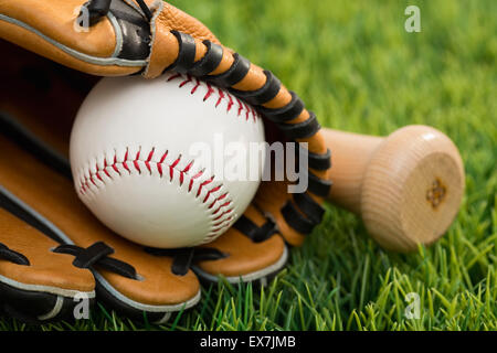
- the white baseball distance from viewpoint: 32.3 cm
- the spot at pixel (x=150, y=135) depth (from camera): 32.3 cm
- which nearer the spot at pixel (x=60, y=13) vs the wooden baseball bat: The spot at pixel (x=60, y=13)
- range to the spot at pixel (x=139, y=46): 30.8 cm
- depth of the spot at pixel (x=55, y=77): 40.7 cm
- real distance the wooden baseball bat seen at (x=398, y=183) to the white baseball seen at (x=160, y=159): 10.3 cm
